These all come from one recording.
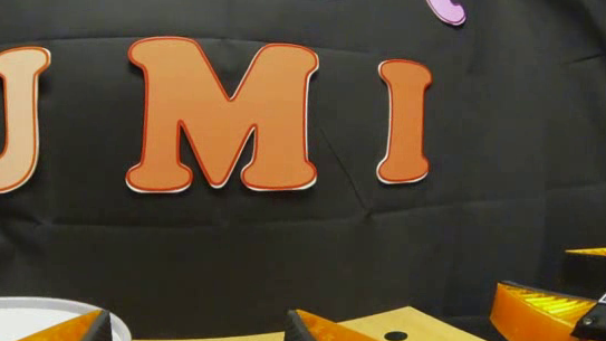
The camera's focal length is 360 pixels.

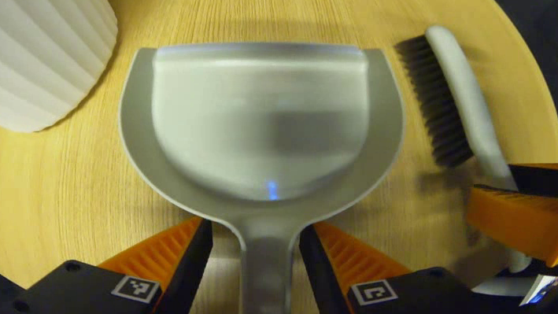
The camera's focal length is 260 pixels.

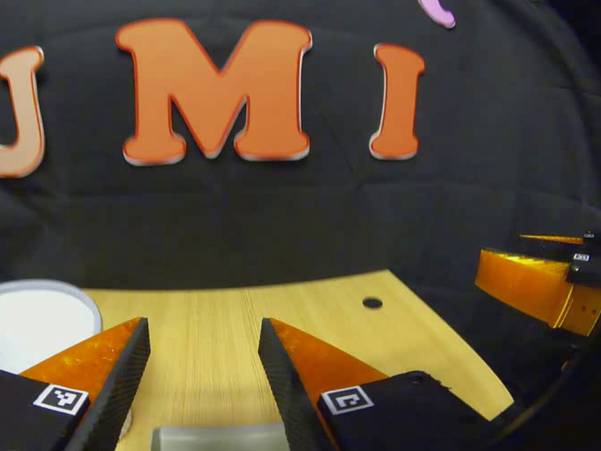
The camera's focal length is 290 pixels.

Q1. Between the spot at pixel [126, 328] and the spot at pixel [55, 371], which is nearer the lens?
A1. The spot at pixel [55, 371] is closer.

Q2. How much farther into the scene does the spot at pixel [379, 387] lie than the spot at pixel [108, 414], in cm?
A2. I'd say 2.2 cm.

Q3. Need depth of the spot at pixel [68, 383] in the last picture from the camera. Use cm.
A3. About 5.5 cm.

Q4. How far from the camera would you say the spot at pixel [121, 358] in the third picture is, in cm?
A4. It's 8.1 cm away.

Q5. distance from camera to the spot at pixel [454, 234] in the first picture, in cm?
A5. Somewhere near 80.9 cm.

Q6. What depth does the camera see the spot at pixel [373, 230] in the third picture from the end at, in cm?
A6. About 71.9 cm.

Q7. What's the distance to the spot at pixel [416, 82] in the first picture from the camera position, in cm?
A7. About 71.5 cm.

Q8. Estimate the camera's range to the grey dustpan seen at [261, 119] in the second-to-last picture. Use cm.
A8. Estimated at 16.6 cm.

